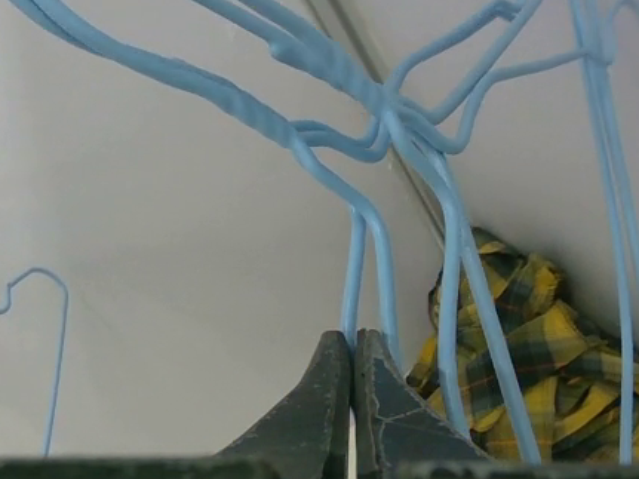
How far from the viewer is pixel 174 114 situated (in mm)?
578

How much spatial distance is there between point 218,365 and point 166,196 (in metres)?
0.184

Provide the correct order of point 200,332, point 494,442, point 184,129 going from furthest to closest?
point 200,332
point 184,129
point 494,442

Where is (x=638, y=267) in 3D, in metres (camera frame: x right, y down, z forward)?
(0.239, 0.021, 0.464)

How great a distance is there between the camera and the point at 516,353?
0.519 m

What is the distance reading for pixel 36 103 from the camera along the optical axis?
53.2cm

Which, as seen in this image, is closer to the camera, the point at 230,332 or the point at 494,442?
the point at 494,442

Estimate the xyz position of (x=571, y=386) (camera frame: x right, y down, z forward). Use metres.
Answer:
(0.213, 0.124, 0.522)

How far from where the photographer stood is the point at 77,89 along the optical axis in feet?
1.778

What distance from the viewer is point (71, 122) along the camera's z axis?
546 millimetres

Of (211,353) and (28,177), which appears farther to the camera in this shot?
(211,353)

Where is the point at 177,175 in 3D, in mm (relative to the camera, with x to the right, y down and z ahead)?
(-128, -57, 593)

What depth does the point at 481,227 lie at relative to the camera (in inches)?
27.06

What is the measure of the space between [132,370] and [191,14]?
33.1 cm

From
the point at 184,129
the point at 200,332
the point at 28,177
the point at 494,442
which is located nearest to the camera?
the point at 494,442

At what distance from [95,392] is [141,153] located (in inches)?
9.07

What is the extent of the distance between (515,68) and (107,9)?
13.07 inches

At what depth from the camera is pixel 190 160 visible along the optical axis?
1.953 ft

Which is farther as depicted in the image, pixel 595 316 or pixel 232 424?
pixel 232 424

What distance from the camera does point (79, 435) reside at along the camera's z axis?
61.8 centimetres

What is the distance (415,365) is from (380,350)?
637 mm

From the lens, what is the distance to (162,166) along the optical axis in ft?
1.921

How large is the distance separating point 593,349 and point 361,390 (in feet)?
1.613
